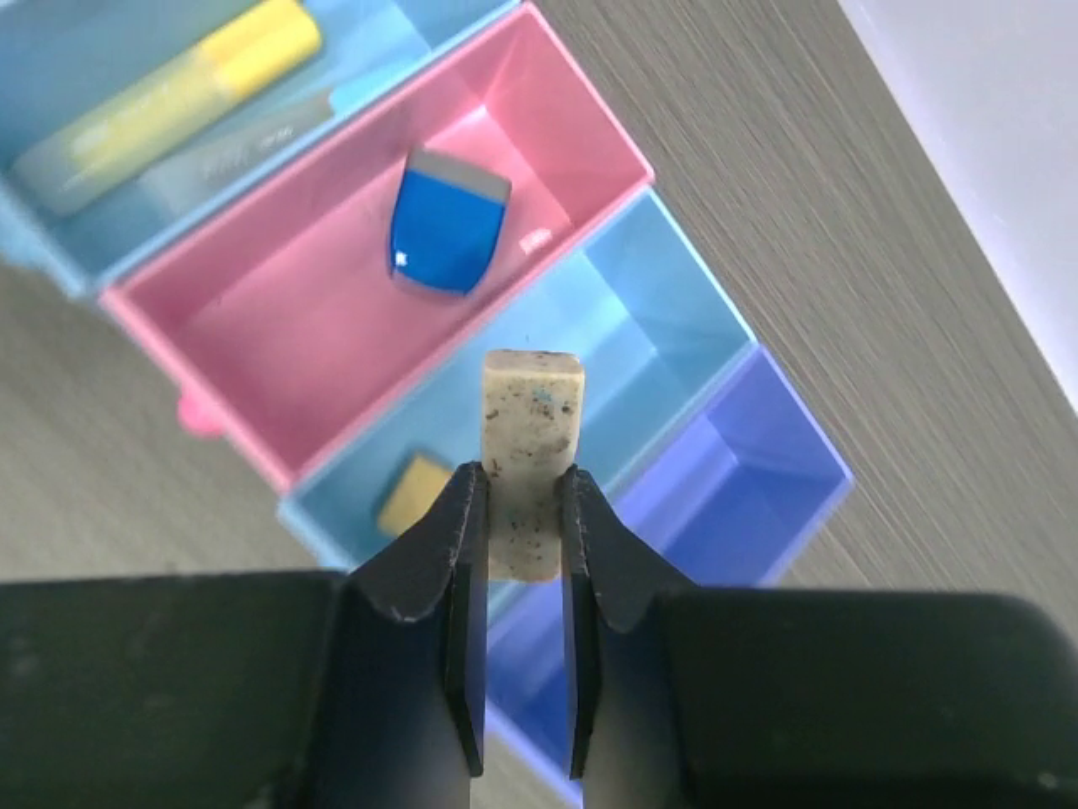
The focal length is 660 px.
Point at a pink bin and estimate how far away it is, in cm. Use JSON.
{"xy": [287, 332], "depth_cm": 25.8}
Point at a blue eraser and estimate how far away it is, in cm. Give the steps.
Position in the image: (450, 201)
Edges: (427, 287), (464, 160)
Apparent size = sqrt((464 - 427)^2 + (287 - 160)^2) = 132 px
True size: about 5.3 cm
Distance from the camera = focal length * true size / apparent size = 660 * 5.3 / 132 = 26.5 cm
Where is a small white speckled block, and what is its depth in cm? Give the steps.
Position in the image: (533, 388)
Edges: (484, 465), (569, 468)
Apparent size = sqrt((569 - 484)^2 + (468 - 465)^2) = 85 px
True size: about 1.7 cm
Distance from the camera = focal length * true size / apparent size = 660 * 1.7 / 85 = 13.2 cm
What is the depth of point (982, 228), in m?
0.396
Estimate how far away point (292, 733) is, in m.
0.034
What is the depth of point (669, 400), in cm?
25.7
